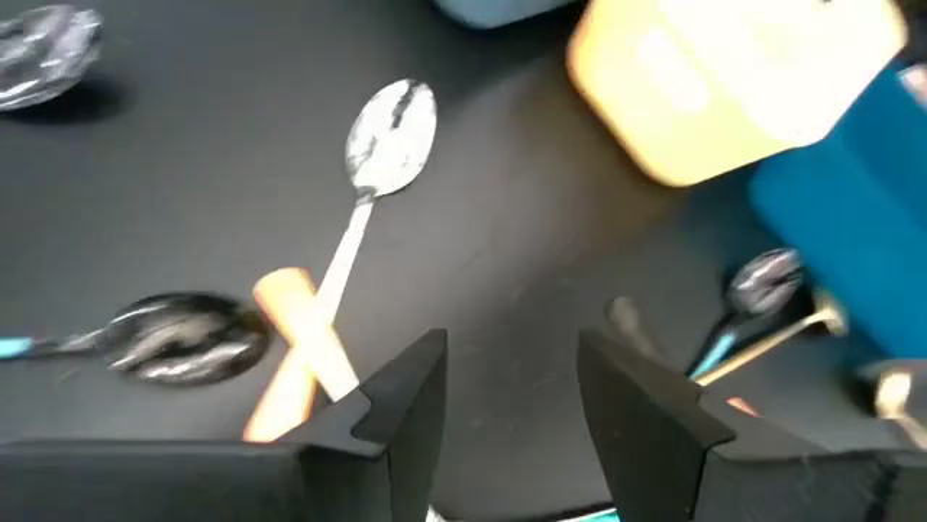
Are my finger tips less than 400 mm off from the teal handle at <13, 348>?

Yes

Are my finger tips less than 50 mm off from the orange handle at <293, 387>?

No

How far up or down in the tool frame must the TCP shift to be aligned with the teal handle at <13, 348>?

Down 25 mm

